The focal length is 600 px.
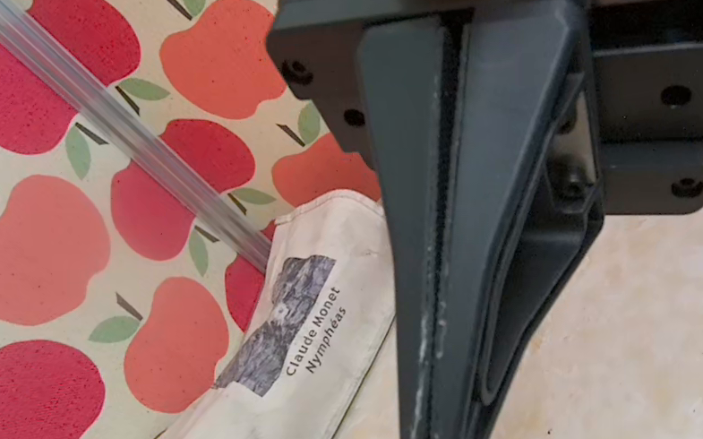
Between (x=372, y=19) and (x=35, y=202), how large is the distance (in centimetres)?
77.6

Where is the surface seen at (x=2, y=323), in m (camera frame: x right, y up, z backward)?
(-0.377, -0.111, -0.724)

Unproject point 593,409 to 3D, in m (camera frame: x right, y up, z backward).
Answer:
(0.194, -0.142, -0.449)

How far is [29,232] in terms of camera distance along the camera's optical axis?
0.784m

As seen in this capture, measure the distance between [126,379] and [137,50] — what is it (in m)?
0.392

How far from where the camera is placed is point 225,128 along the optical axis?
34.94 inches

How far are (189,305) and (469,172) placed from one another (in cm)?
84.4

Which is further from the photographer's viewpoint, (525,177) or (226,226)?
(226,226)

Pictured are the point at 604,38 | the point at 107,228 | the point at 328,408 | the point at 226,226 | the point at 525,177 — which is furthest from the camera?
the point at 226,226

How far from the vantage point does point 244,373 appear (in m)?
0.667

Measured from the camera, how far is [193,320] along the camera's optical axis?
0.902 metres

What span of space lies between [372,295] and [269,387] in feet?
0.488

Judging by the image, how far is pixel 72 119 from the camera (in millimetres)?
879

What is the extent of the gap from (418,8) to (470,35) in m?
0.013

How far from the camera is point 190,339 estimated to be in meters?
0.889

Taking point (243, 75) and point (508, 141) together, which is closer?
point (508, 141)

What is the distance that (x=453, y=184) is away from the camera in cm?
11.1

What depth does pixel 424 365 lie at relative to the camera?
105 mm

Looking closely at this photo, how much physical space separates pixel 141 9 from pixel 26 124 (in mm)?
202

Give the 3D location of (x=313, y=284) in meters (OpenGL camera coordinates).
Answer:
(-0.038, -0.071, -0.695)

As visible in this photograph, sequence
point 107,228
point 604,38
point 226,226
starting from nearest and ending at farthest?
point 604,38
point 107,228
point 226,226

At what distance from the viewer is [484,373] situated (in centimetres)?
10.7
